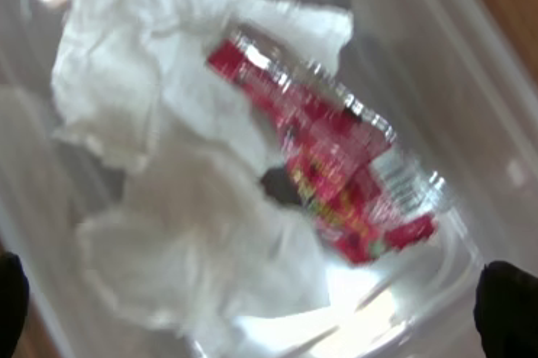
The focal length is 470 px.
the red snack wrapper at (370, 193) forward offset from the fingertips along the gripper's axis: 4in.
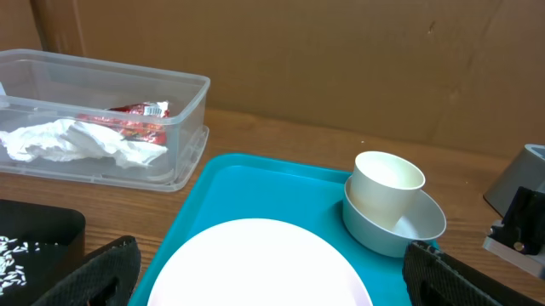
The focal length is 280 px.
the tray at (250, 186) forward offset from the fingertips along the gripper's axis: 10in.
